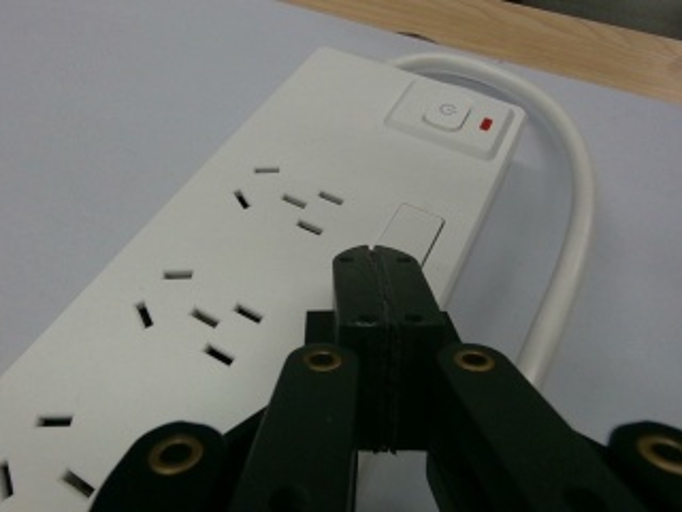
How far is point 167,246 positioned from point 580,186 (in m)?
0.125

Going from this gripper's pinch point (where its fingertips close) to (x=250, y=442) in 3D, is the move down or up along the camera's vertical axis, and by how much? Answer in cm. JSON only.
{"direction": "down", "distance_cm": 2.0}

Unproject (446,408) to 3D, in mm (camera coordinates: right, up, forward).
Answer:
(15, -22, 68)

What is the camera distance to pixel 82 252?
6.14 inches

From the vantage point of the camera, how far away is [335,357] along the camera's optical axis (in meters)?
0.072

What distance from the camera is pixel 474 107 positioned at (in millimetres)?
162

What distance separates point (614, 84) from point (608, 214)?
119mm

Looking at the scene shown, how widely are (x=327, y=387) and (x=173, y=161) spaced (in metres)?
0.145

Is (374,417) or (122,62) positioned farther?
(122,62)

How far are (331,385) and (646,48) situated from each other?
302 mm

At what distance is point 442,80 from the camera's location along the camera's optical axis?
8.42 inches

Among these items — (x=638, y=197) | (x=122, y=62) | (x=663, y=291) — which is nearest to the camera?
(x=663, y=291)

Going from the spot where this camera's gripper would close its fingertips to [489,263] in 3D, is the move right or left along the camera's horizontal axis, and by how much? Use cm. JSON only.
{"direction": "right", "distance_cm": 4.4}

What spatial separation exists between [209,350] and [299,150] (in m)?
0.071

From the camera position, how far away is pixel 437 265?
127mm

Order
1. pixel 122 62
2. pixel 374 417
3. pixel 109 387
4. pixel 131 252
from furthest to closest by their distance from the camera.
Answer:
pixel 122 62 > pixel 131 252 > pixel 109 387 > pixel 374 417

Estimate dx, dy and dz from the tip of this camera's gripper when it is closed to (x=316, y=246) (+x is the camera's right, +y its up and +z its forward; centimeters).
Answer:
(-1.3, 0.9, 1.7)

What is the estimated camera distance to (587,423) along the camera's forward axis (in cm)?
12.7

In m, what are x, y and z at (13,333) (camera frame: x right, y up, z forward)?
(-0.100, -0.024, 0.139)

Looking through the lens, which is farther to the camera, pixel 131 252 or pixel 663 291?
pixel 663 291

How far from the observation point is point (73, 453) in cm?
9.8

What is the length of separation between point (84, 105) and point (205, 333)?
14.4 centimetres

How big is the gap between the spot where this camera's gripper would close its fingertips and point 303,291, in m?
0.019

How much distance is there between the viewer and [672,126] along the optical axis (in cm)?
19.8

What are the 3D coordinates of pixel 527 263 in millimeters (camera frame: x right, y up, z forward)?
(63, -3, 158)

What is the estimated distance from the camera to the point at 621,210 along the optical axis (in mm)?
172

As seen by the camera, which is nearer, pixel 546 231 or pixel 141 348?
pixel 141 348
